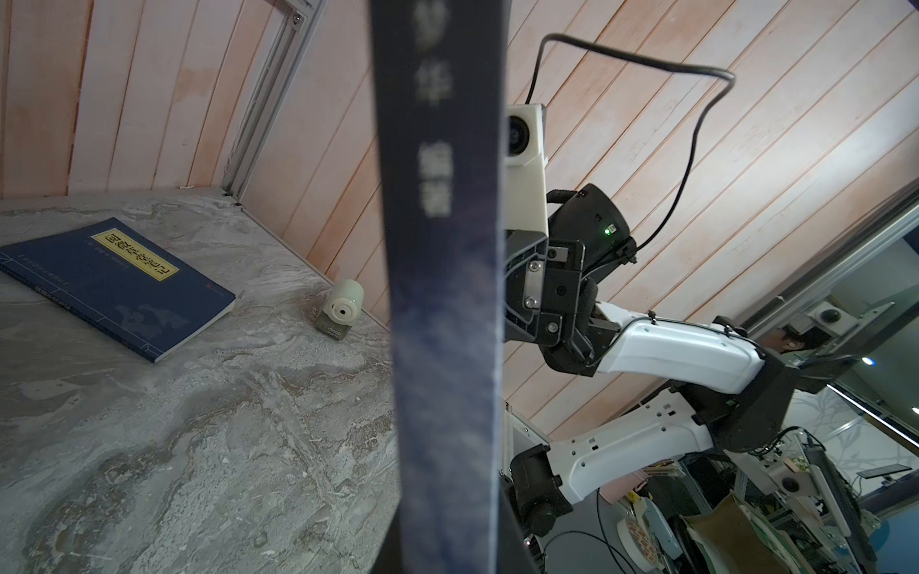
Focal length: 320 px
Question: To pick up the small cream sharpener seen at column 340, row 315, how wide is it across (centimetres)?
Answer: ~6 cm

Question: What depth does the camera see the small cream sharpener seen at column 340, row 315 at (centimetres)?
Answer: ~54 cm

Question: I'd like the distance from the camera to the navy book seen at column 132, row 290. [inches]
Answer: ~15 in

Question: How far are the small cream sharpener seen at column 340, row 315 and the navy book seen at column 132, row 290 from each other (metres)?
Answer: ~0.25 m

